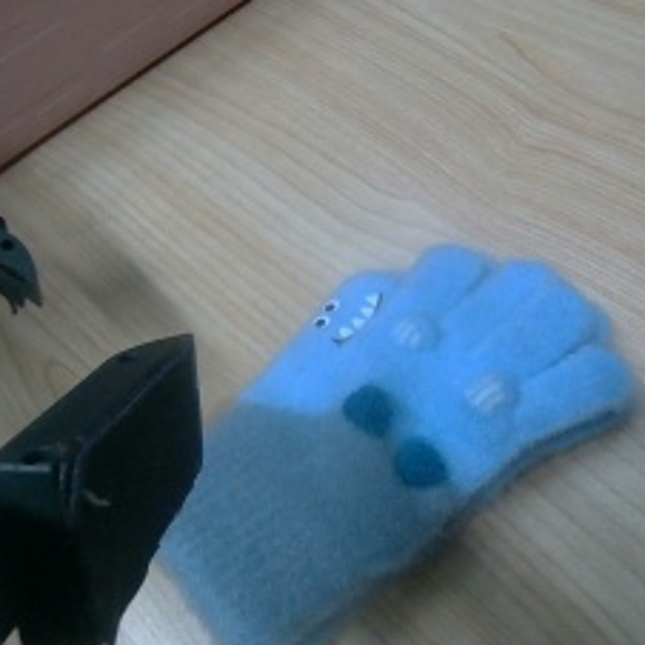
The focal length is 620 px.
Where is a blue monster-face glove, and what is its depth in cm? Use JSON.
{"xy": [449, 375], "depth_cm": 17.3}
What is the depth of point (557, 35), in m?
0.263
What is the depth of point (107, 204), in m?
0.251
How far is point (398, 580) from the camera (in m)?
0.164
